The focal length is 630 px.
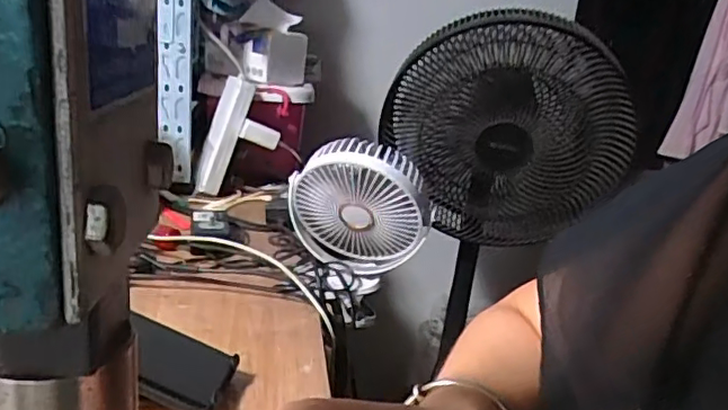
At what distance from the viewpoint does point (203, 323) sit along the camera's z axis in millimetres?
601

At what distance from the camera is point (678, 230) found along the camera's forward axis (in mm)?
266

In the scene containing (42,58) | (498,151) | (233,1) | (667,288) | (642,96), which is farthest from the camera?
(642,96)

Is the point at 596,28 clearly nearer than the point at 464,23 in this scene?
No

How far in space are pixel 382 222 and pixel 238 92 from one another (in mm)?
389

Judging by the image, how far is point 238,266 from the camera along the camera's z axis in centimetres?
72.3

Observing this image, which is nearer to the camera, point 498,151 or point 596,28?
point 498,151

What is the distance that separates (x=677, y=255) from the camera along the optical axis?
0.264 m

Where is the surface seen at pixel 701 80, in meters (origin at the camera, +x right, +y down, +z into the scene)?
(0.740, -0.273, 1.382)

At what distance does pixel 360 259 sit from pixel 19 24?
65.8 cm

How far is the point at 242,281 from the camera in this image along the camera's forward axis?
2.197 feet

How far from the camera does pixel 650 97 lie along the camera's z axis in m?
1.415

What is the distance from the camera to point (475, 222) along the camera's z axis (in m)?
1.121

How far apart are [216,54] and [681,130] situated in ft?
3.372

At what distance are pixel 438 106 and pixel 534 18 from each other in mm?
190

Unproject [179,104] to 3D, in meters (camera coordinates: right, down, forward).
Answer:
(-0.275, -0.150, 0.940)

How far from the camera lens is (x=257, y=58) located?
40.98 inches

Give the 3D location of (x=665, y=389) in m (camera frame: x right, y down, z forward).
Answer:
(0.127, 0.078, 0.266)

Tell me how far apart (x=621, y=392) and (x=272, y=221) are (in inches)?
24.37

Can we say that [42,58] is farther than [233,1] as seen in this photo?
No

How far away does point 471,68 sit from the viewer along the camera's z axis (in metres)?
0.919

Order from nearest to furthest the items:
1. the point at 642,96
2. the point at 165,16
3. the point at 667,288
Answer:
the point at 667,288 → the point at 165,16 → the point at 642,96

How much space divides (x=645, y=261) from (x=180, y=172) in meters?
0.802
